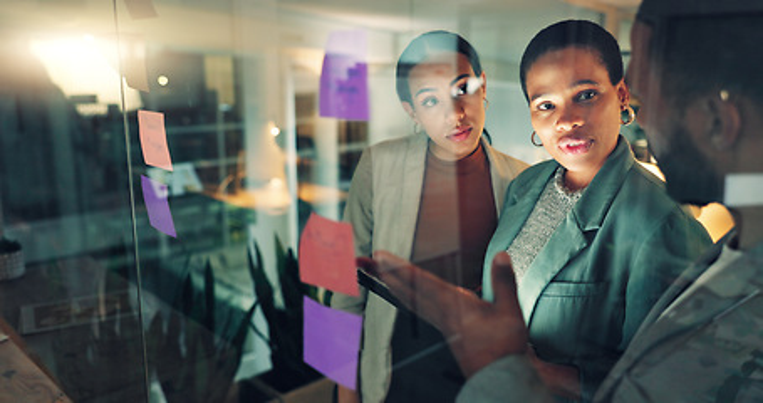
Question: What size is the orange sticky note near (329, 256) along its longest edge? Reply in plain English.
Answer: I make the orange sticky note near (329, 256) about 8.1 cm.

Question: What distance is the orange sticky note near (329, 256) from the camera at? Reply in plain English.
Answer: The depth is 64.2 cm.

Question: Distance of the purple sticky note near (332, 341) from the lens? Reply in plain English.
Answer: Roughly 66.8 cm.

